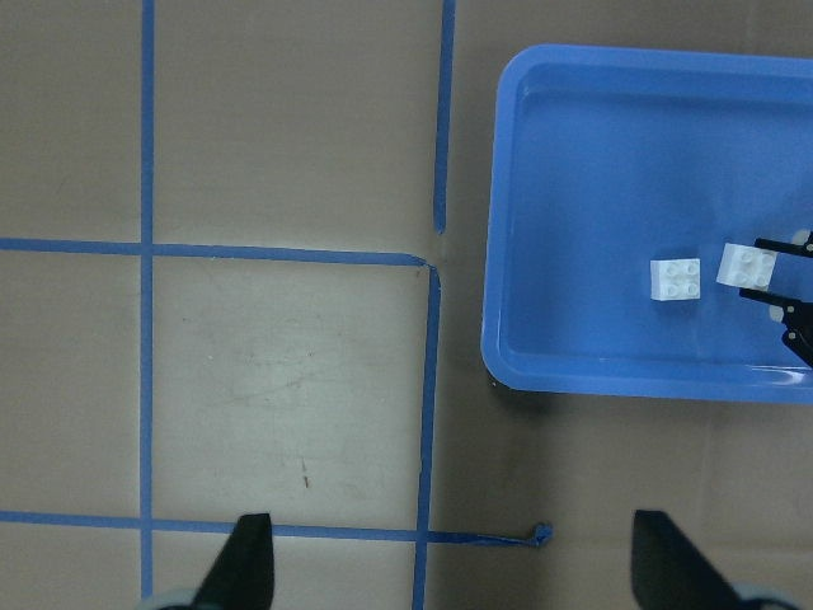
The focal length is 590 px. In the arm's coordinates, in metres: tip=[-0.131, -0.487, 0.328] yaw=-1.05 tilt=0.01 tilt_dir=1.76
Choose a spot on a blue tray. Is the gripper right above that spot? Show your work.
Blue tray: at (637, 155)
Where the gripper would land: (429, 334)
Gap right in the picture ≈ 0.170 m
Gap up in the picture ≈ 0.144 m
Picture right, in the arm's axes = (cos(yaw), sin(yaw)) = (cos(-1.05), sin(-1.05)) = (0.498, -0.867)
Picture up, in the arm's axes = (-sin(yaw), cos(yaw)) = (0.867, 0.498)
Move = gap right * picture right + gap up * picture up = 0.170 * (0.498, -0.867) + 0.144 * (0.867, 0.498) = (0.210, -0.076) m
New position = tip + move = (-0.131, -0.487) + (0.210, -0.076) = (0.079, -0.563) m
Length of the move = sqrt(0.210^2 + (-0.076)^2) = 0.223 m
Lined up (within 0.02 m)? 0.223 >= 0.02, so no
